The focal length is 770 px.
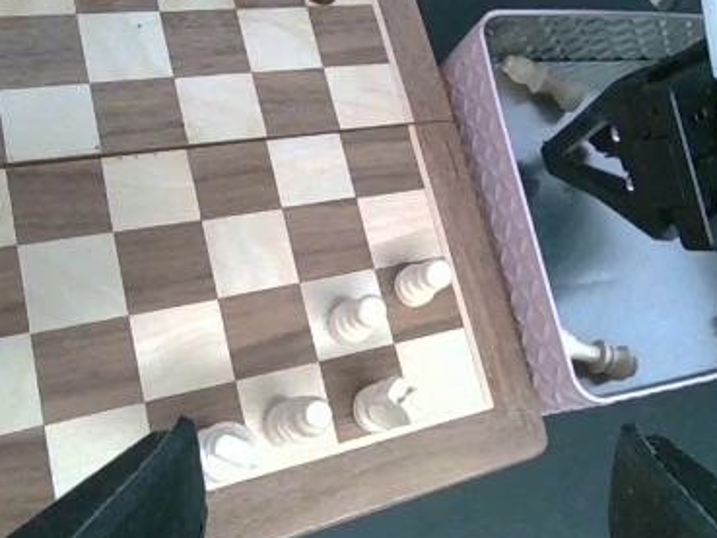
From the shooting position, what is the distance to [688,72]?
25.3 centimetres

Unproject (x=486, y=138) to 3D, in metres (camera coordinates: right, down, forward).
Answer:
(0.054, -0.055, 0.317)

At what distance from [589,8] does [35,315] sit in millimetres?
320

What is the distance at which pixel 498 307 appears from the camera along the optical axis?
31.1cm

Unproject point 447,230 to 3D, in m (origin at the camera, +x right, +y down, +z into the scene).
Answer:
(0.037, -0.016, 0.312)

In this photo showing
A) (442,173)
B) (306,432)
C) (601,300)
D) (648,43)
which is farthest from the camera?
(648,43)

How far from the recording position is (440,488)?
0.933 ft

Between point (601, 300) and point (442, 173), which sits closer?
point (442, 173)

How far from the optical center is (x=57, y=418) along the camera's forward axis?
9.85 inches

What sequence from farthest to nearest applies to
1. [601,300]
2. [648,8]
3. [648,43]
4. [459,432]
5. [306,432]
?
[648,8] → [648,43] → [601,300] → [459,432] → [306,432]

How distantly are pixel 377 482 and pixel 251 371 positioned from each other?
60mm

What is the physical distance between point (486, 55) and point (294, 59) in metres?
0.080

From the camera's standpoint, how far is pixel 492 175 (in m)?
0.315

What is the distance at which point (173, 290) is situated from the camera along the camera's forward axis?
27.1 cm

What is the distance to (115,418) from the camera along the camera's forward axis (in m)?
0.256

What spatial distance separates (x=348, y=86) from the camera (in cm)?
31.5

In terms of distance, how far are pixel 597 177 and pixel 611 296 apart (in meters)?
0.064

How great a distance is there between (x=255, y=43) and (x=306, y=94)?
29 mm

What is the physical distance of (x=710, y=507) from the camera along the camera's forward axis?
0.230 ft

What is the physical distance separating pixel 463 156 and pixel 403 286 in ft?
0.227

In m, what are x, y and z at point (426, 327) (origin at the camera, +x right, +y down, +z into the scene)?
(0.027, 0.022, 0.298)

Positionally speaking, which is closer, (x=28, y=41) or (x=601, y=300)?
(x=28, y=41)
